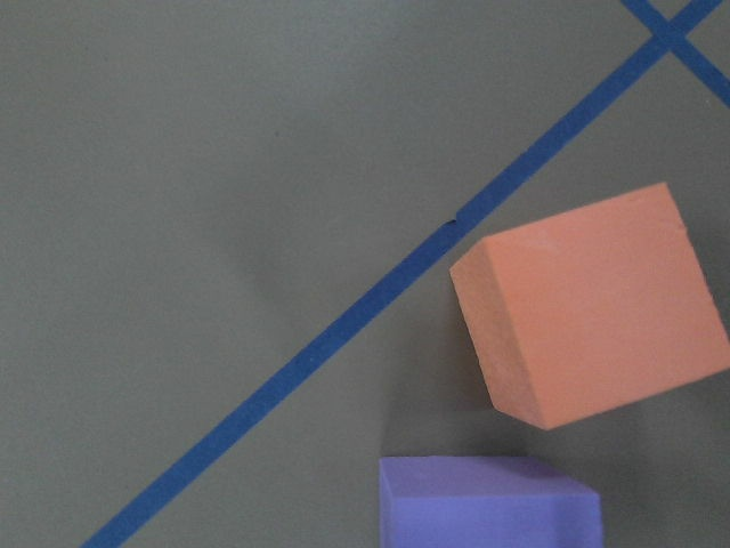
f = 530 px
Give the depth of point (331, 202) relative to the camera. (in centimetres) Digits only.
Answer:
22.6
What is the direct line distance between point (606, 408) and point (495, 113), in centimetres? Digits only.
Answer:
13.6
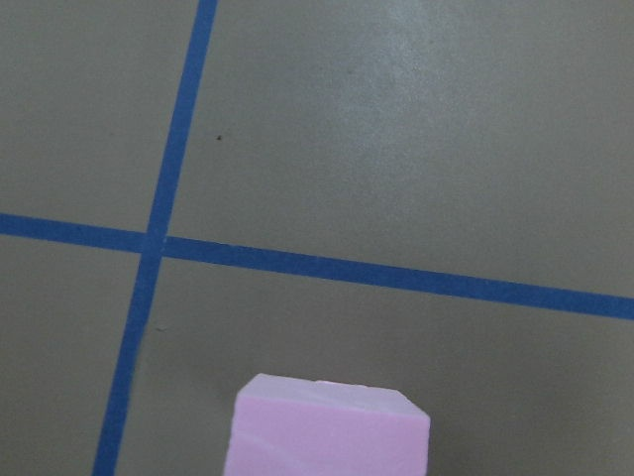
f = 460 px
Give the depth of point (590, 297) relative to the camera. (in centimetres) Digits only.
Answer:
21.1
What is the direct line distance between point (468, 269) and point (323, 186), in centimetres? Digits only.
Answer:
7.9
